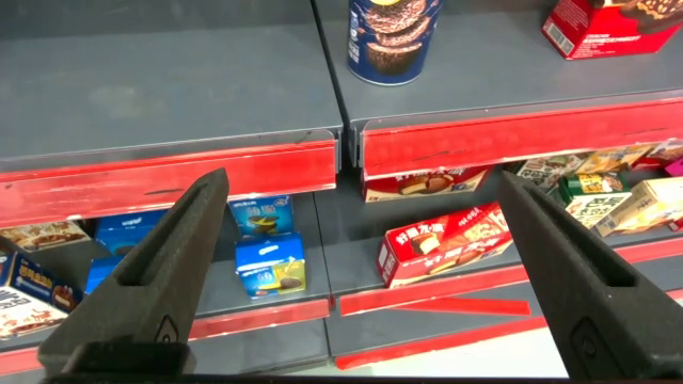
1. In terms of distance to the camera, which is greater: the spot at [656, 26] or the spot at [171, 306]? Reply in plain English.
The spot at [656, 26].
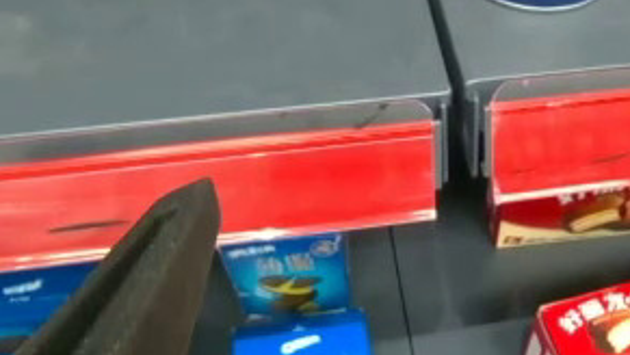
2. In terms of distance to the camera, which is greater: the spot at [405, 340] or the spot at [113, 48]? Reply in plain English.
The spot at [405, 340].
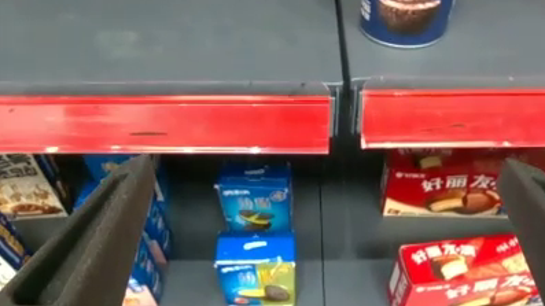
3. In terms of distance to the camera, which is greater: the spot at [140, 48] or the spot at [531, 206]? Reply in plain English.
The spot at [140, 48].
